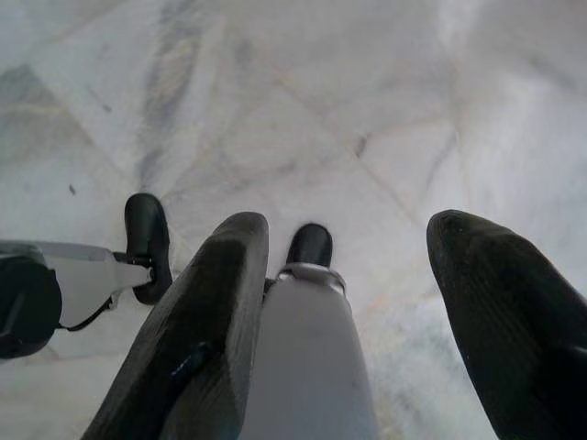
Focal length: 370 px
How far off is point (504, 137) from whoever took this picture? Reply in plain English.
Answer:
60.0 centimeters or so.
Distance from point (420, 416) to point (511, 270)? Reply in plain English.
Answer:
Looks like 66.9 centimeters.
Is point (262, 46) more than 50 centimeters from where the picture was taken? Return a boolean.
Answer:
True
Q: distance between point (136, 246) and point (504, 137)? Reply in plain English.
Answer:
About 61.3 centimeters.
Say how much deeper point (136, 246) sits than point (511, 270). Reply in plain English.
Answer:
50.9 centimeters behind.
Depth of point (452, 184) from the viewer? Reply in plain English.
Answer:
It's about 60.6 centimeters away.
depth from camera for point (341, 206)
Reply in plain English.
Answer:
Maybe 61.7 centimeters.
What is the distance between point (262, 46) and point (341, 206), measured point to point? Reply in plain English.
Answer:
It's about 29.6 centimeters.
